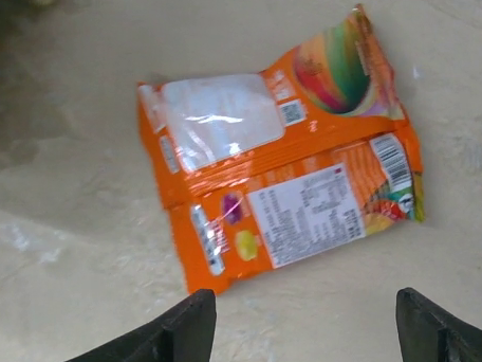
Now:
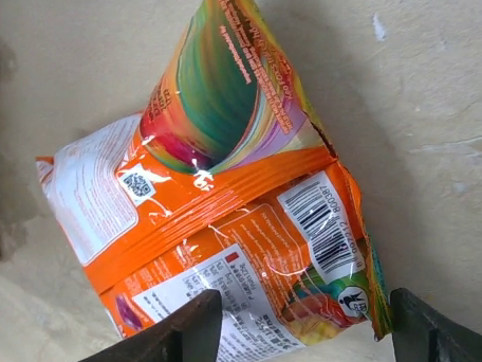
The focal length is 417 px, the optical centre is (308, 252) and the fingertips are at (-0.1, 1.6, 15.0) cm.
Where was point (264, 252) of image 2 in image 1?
[358, 171]
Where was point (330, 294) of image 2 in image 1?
[392, 200]
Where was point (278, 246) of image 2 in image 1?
[367, 167]
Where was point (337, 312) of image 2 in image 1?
[395, 210]
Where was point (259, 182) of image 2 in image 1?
[367, 128]
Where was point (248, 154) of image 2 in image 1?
[363, 112]
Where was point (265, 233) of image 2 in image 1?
[362, 159]
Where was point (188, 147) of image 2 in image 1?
[332, 98]
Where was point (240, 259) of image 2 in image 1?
[341, 173]
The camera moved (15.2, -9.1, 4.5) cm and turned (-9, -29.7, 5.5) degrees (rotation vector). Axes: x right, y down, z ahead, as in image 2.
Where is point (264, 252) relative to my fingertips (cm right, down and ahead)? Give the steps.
In image 1: (358, 171)
Lens distortion: small
With the camera's turn undone = (358, 171) rotated by (9, 29.7, -5.5) degrees = (612, 52)
Parallax in x = 612 - 264 = 348 px
Pixels from centre = 612 - 308 = 304 px
Depth = (focal length · move right - pixels from centre · move ahead) / parallax = (417 · 15.2 - 304 · 4.5) / 348 = (6338.4 - 1368) / 348 = 4970.4 / 348 = 14.3 cm
Right of the camera = (x - centre x) · depth / focal length = (264 - 308) · 14.3 / 417 = -1.5 cm
Down from the camera = (y - centre y) · depth / focal length = (252 - 252) · 14.3 / 417 = 0.0 cm
From the fingertips = (right, down, depth) - fingertips = (-1.5, 0.0, 14.3) - (-0.1, 1.6, 15.0) = (-1.4, -1.6, -0.7) cm
Between the fingers? maybe
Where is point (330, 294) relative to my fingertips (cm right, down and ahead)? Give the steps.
In image 1: (392, 200)
Lens distortion: small
With the camera's turn undone = (392, 200) rotated by (9, 29.7, -5.5) degrees = (670, 79)
Parallax in x = 670 - 330 = 340 px
Pixels from centre = 670 - 308 = 362 px
Depth = (focal length · move right - pixels from centre · move ahead) / parallax = (417 · 15.2 - 362 · 4.5) / 340 = (6338.4 - 1629) / 340 = 4709.4 / 340 = 13.9 cm
Right of the camera = (x - centre x) · depth / focal length = (330 - 308) · 13.9 / 417 = 0.7 cm
Down from the camera = (y - centre y) · depth / focal length = (294 - 252) · 13.9 / 417 = 1.4 cm
From the fingertips = (right, down, depth) - fingertips = (0.7, 1.4, 13.9) - (-0.1, 1.6, 15.0) = (0.8, -0.2, -1.1) cm
Between the fingers? yes
